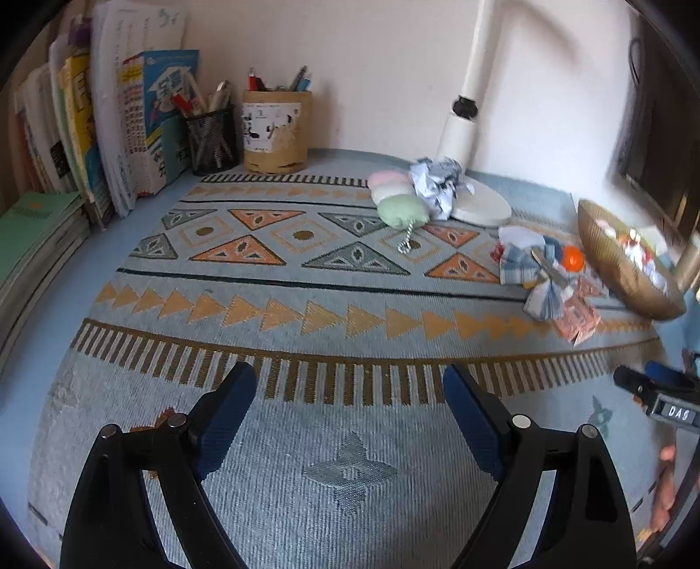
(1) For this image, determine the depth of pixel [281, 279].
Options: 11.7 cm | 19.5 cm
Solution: 19.5 cm
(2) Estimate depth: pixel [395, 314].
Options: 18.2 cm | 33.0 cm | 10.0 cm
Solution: 18.2 cm
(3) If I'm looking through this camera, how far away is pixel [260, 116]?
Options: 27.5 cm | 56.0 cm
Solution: 27.5 cm
